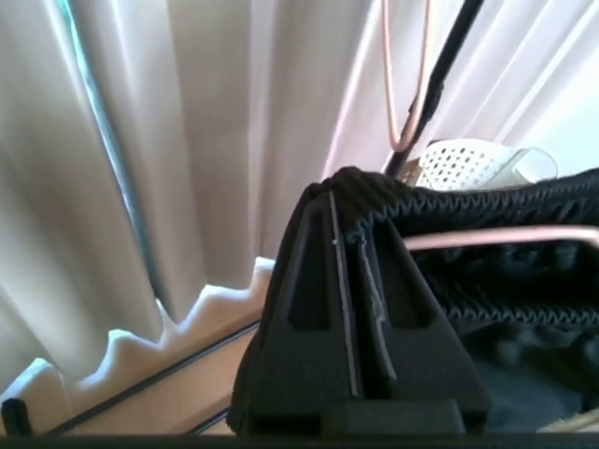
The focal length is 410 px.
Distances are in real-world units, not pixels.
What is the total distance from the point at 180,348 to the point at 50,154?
2.277 ft

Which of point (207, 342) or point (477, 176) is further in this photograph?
point (477, 176)

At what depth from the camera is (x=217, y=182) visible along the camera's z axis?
81.3 centimetres

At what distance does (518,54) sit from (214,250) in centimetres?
91.5

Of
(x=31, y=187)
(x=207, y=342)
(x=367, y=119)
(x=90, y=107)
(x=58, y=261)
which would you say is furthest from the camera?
(x=207, y=342)

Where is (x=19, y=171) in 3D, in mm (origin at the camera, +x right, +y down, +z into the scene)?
(-394, -75, 580)

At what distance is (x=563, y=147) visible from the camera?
1400 mm

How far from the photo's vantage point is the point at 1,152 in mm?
541

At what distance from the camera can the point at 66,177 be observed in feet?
1.966

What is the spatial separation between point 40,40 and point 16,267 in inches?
15.79

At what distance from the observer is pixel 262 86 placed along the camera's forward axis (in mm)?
699

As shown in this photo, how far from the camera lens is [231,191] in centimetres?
83.4

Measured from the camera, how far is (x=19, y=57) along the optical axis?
0.443m

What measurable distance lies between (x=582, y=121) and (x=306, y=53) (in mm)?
1139

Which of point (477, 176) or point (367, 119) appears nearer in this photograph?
point (367, 119)

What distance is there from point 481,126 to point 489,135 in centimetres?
11.0

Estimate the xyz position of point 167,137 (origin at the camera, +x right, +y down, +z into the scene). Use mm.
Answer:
(-208, -138, 650)

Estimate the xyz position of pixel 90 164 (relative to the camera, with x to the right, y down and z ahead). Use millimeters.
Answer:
(-289, -84, 570)

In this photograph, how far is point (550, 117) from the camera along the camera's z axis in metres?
1.396

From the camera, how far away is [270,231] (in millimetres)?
1122

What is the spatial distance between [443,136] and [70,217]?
0.988 metres

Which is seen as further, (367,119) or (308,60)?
(367,119)

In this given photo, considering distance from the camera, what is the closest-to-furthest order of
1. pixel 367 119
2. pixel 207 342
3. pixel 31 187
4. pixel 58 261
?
pixel 31 187 → pixel 58 261 → pixel 367 119 → pixel 207 342
